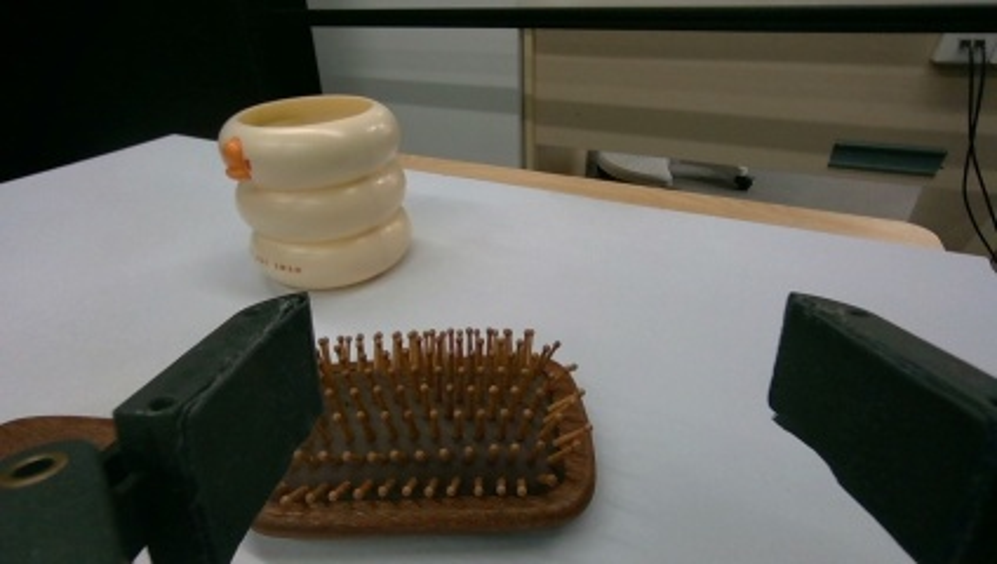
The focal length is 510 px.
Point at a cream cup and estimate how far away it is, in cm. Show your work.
Pixel: (313, 142)
Edges: (219, 143), (398, 143)
Span in pixels = 398 - 219 = 179 px
Real span ~ 9.5 cm
Distance from the camera = focal length * real span / span in pixels = 510 * 9.5 / 179 = 27.1 cm
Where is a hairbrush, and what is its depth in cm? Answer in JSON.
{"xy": [447, 450], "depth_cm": 18.5}
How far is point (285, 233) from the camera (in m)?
0.29
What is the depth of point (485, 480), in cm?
17.7
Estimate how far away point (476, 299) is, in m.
0.30
